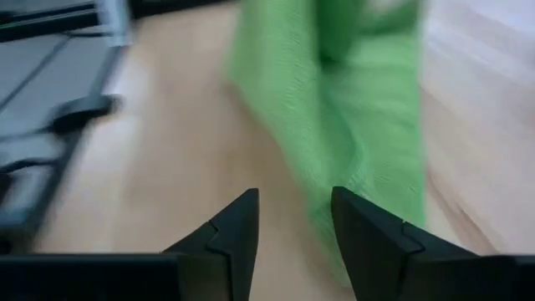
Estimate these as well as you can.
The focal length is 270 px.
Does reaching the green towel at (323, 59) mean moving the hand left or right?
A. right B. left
A. right

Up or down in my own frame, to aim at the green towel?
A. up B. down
A. up

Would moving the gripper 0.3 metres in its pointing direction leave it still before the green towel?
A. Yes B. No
B. No

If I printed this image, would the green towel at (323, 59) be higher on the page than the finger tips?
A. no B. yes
B. yes

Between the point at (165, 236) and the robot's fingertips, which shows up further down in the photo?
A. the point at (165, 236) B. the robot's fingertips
A. the point at (165, 236)

